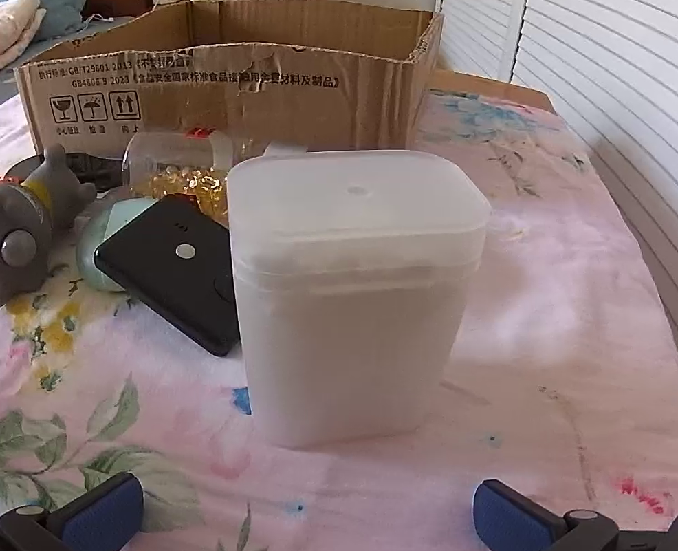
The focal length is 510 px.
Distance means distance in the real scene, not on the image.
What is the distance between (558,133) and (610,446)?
316 millimetres

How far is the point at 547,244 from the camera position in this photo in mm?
258

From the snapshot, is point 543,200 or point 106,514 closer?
point 106,514

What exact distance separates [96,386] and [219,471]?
6.2cm

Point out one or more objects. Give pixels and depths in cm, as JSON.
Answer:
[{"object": "white container", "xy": [355, 298], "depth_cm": 12.2}]

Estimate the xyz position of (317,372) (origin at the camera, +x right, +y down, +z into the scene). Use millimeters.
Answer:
(-6, 26, 137)

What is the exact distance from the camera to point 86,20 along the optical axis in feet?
3.724

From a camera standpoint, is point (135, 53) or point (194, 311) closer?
point (194, 311)

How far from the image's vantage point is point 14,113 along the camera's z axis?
416 mm

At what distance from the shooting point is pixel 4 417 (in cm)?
15.8

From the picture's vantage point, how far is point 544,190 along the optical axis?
307 mm

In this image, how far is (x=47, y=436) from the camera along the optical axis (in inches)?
6.06

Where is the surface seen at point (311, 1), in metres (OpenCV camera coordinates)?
(-0.022, -0.266, 0.445)

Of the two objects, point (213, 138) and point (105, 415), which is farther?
point (213, 138)

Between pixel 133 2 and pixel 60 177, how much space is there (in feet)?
4.220

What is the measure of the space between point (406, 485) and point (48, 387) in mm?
137

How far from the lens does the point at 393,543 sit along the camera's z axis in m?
0.133

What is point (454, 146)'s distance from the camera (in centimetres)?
35.3
